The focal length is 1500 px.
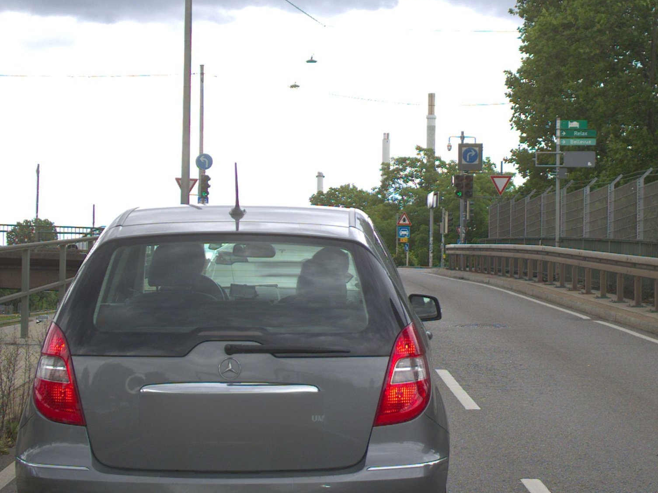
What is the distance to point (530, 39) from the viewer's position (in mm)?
35700

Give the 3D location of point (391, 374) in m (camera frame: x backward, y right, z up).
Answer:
(-5.78, 0.24, -0.49)

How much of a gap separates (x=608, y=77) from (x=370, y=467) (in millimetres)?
32088

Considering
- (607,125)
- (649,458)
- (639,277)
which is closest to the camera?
(649,458)

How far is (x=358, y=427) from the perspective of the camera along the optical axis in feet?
18.9

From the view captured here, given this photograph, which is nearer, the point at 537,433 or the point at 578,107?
the point at 537,433

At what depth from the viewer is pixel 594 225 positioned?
3264cm

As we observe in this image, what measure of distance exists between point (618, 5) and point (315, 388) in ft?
104

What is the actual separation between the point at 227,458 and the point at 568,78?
3719cm

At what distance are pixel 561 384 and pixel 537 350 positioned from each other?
349 cm

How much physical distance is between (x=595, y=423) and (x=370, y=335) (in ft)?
19.3

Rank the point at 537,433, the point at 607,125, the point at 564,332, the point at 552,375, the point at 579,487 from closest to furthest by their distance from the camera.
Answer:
the point at 579,487
the point at 537,433
the point at 552,375
the point at 564,332
the point at 607,125

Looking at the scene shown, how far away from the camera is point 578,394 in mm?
13026

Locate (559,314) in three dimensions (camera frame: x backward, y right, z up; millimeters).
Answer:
(-24058, 3704, -1087)

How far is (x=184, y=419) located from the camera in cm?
575

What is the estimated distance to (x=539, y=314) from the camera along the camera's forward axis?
78.8 ft

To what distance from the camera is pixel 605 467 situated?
369 inches

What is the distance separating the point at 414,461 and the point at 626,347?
12568mm

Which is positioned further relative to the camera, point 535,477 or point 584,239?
point 584,239

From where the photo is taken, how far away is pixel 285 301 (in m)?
5.84

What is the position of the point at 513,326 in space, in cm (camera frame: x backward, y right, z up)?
(-2089, 258, -112)

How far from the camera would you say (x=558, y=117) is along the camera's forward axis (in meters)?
41.3

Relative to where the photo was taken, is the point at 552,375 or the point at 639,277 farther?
the point at 639,277
